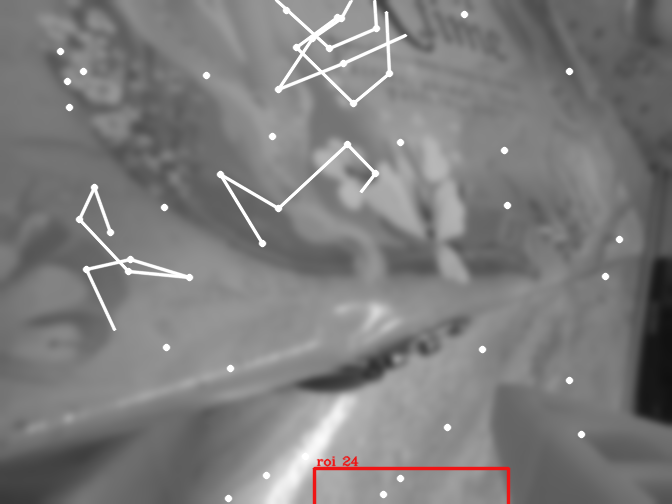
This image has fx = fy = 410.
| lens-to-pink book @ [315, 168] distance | 0.065 m |
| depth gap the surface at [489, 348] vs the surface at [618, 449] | 0.143 m |
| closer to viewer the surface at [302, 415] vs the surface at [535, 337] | the surface at [302, 415] |
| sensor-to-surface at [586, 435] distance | 0.069 m |
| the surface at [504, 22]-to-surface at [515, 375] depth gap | 0.090 m |
